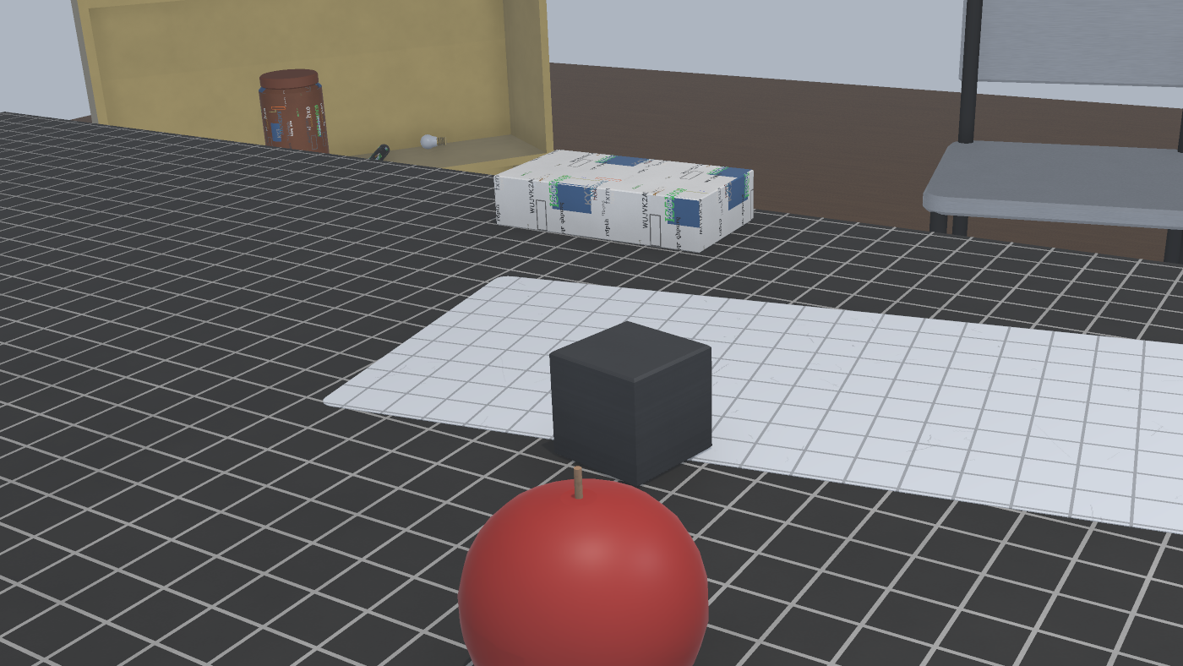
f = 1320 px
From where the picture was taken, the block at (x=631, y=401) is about 554 mm away.
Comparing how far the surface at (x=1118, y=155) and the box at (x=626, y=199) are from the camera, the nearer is the box at (x=626, y=199).
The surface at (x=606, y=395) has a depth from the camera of 564 mm.
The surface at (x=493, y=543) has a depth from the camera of 403 mm.
